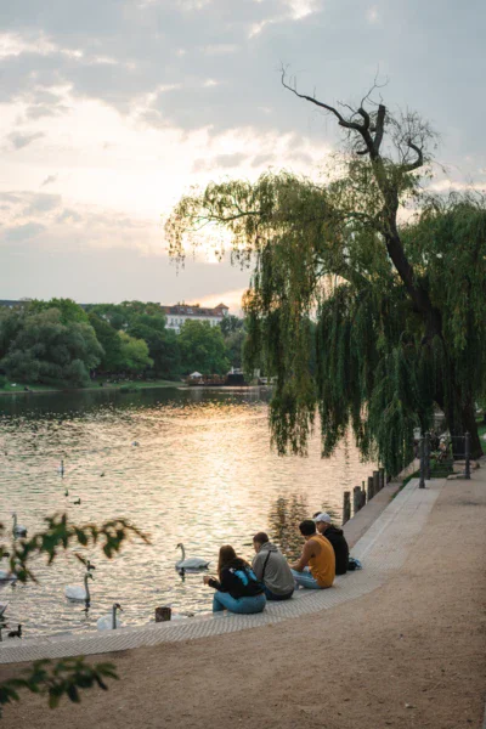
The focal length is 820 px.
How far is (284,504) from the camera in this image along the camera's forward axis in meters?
28.2

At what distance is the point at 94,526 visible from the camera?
15.0 feet

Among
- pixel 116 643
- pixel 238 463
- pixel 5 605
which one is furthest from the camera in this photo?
pixel 238 463

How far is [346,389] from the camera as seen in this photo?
2633 cm

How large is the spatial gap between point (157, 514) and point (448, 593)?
620 inches

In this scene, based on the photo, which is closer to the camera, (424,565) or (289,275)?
(424,565)

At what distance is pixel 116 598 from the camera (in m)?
17.5

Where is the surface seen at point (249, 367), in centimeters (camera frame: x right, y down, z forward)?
(22, 10, 2727)

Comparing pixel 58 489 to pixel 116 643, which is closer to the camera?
pixel 116 643

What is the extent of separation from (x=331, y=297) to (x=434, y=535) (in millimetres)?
10266

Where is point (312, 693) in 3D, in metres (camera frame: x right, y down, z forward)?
(0.72, 3.40, 8.49)

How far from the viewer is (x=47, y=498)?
29.5m

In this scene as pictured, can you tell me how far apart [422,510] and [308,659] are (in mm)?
11844

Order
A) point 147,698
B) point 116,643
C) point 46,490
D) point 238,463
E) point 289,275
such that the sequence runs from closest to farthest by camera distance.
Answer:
point 147,698 < point 116,643 < point 289,275 < point 46,490 < point 238,463

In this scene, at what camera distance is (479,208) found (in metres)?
26.4

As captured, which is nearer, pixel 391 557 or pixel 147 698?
pixel 147 698

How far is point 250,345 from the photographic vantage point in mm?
26828

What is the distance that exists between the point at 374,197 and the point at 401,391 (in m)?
6.00

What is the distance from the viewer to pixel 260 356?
88.2ft

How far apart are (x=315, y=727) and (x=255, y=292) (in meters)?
19.4

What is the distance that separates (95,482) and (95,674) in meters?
30.8

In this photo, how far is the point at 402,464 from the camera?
84.7ft

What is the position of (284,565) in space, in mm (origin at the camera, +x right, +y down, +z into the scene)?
(661, 3173, 12938)
